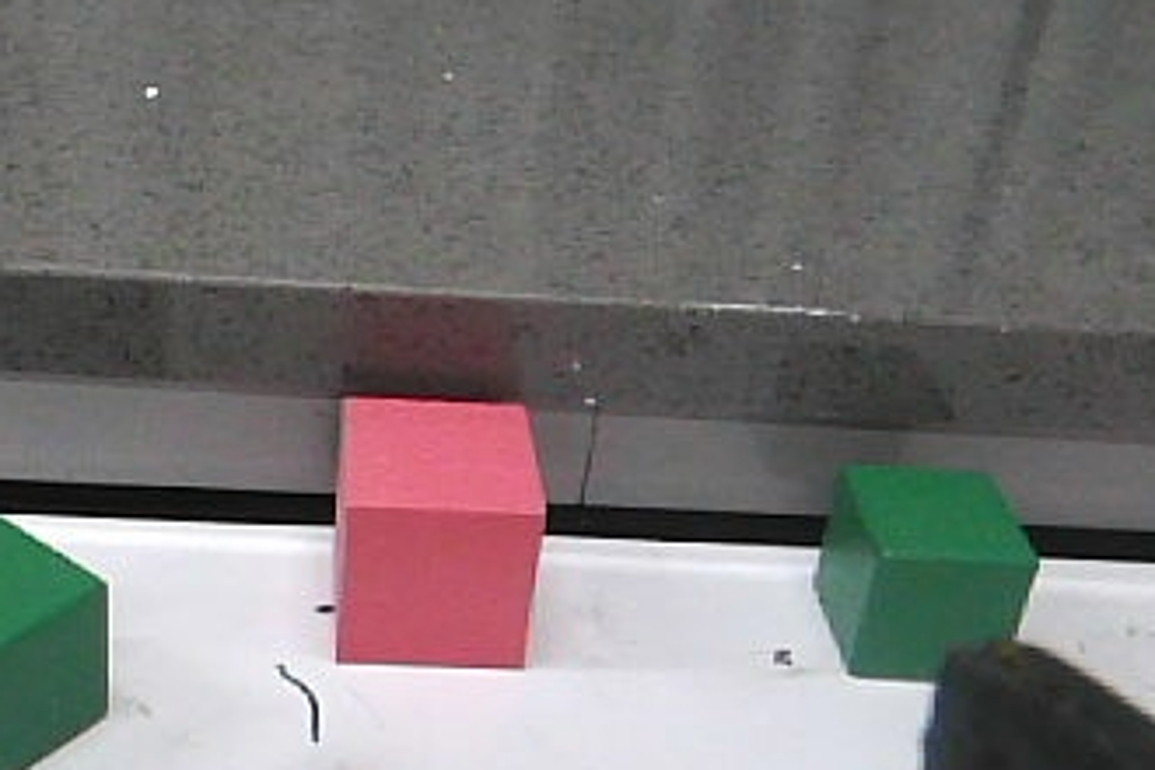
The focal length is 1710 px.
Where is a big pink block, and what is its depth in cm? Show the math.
Location: (439, 505)
Edge pixels: (433, 664), (445, 402)
Size in the image = √((445 - 433)² + (664 - 402)²) = 262 px
Physical size ≈ 8.2 cm
Depth = focal length × physical size / size in the image = 1710 × 8.2 / 262 = 53.5 cm
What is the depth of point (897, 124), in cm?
69.1
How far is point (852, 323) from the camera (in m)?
0.549
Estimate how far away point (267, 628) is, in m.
0.541
